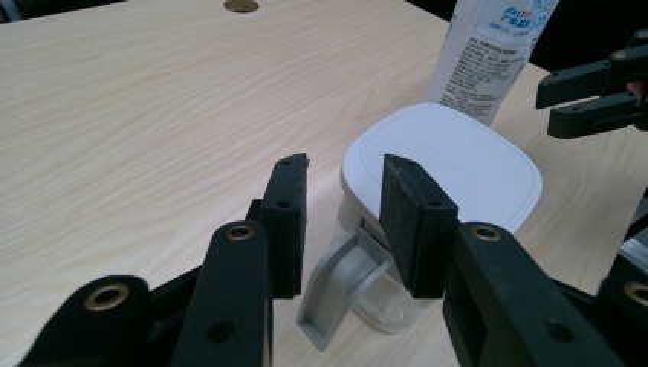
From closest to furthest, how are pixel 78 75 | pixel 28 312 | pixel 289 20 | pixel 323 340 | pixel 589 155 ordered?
pixel 323 340, pixel 28 312, pixel 78 75, pixel 589 155, pixel 289 20

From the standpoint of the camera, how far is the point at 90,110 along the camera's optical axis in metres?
0.301

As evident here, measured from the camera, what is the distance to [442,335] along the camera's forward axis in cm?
21.4

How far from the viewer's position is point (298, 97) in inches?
13.81

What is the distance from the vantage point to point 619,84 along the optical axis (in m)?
0.216

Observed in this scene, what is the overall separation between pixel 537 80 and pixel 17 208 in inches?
22.04

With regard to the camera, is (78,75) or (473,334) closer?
(473,334)

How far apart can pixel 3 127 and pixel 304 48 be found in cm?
30.6

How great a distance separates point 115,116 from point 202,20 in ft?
0.654

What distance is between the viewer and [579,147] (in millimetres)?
358

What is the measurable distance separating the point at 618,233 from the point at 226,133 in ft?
1.178

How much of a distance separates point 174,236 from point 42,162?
5.16 inches

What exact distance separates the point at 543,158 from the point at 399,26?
274 mm

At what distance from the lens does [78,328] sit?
0.053 meters

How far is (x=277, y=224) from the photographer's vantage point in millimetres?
79

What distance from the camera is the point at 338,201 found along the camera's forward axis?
0.892ft

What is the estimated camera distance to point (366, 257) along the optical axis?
0.468ft

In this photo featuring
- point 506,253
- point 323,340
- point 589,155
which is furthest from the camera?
point 589,155

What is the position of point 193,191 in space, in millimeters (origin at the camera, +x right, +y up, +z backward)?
(-103, -6, -260)

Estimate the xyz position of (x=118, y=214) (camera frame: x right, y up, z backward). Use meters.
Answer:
(-0.150, -0.023, -0.240)

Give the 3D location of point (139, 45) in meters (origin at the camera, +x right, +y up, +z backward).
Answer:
(-0.210, 0.158, -0.376)

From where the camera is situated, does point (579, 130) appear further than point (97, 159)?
No
